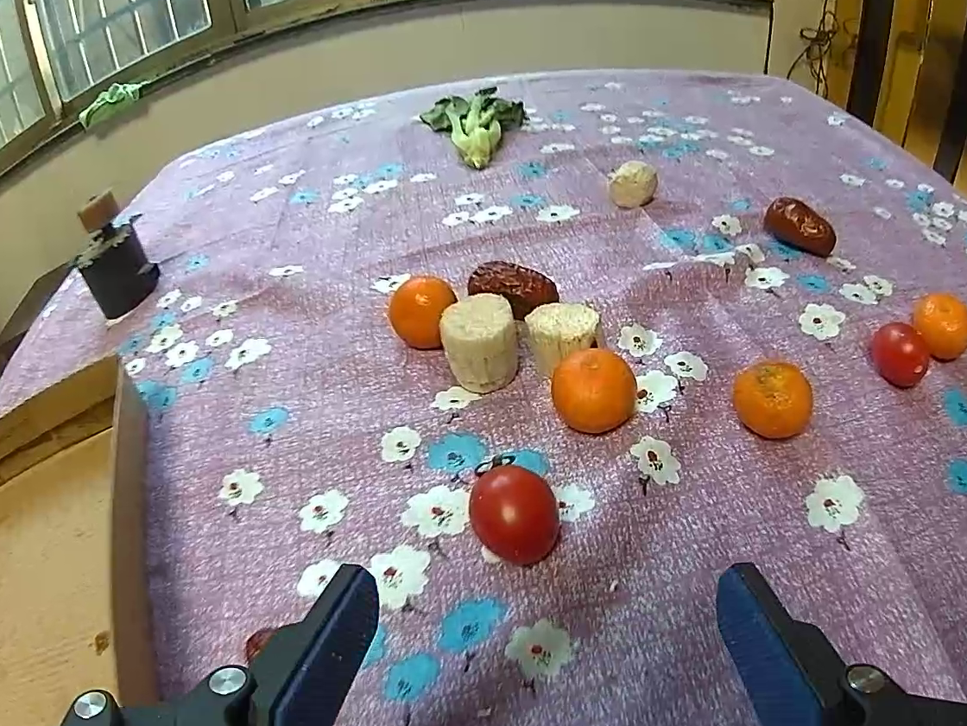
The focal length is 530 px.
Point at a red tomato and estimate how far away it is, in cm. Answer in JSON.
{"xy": [512, 512], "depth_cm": 16.4}
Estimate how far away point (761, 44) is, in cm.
108.4
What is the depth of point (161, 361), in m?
0.262
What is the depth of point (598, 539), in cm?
18.0
